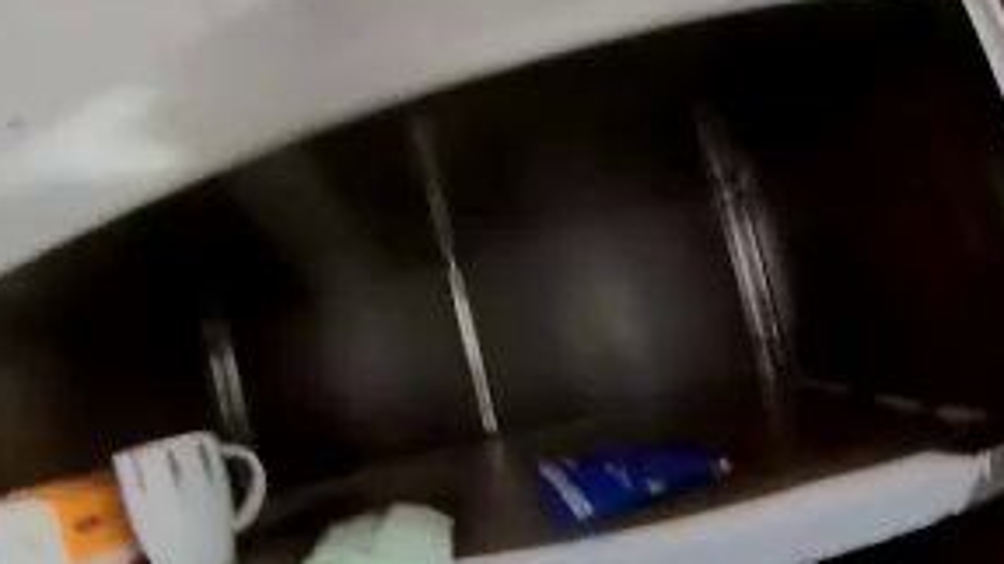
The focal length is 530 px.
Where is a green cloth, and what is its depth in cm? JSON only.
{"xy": [376, 548], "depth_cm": 29.9}
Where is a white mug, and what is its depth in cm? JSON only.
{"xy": [180, 495], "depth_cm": 32.7}
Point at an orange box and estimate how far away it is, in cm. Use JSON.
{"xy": [40, 537], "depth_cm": 30.4}
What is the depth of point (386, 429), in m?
0.704
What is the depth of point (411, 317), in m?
0.693
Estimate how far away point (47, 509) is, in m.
0.305
